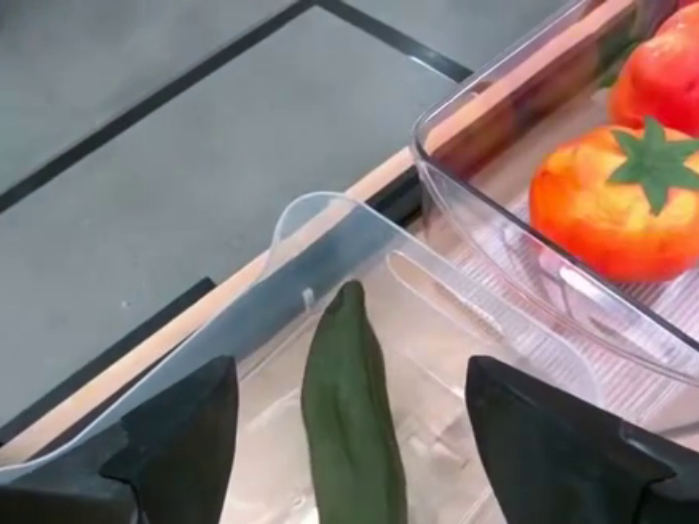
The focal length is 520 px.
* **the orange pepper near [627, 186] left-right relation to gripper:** Right
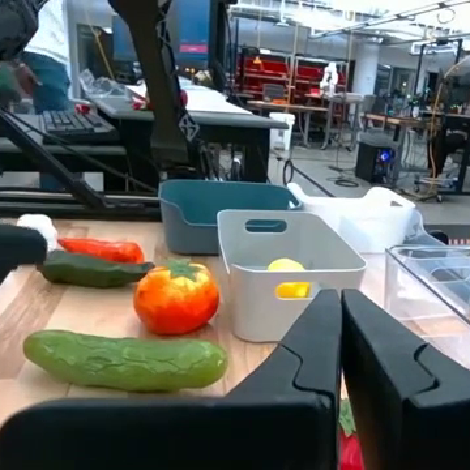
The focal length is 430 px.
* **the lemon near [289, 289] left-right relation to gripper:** Left
